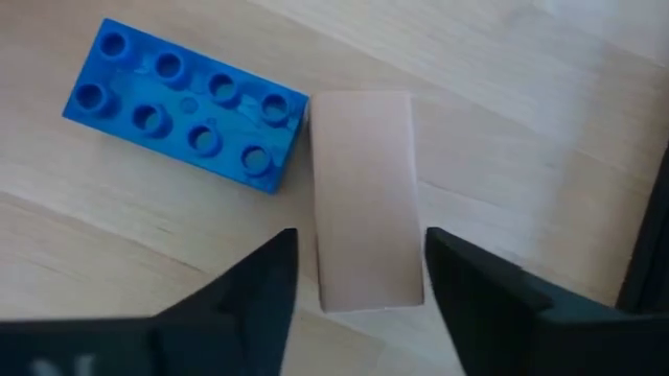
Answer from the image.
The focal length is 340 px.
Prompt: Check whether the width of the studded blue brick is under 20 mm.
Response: No.

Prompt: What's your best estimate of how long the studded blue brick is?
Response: 64 mm.

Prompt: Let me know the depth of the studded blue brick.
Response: 98 mm.

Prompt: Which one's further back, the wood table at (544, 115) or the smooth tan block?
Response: The wood table.

